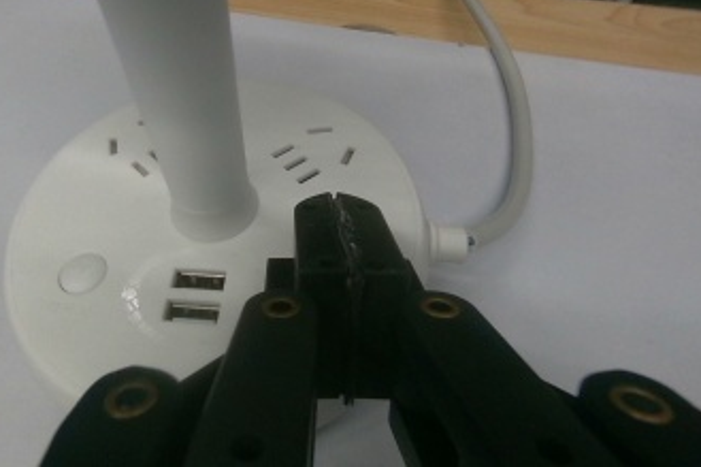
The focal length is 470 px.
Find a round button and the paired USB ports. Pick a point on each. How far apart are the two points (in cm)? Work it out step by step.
Round button: at (84, 274), depth: about 11.9 cm
Paired USB ports: at (194, 295), depth: about 11.4 cm
Difference in the image plane: about 3.0 cm
Depth difference = 11.9 - 11.4 = 0.5 cm
Distance = sqrt(difference in the image plane^2 + depth difference^2) = sqrt(3.0^2 + 0.5^2) = 3.0 cm
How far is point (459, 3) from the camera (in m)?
0.288
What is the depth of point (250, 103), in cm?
15.6
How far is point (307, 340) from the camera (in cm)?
6.5
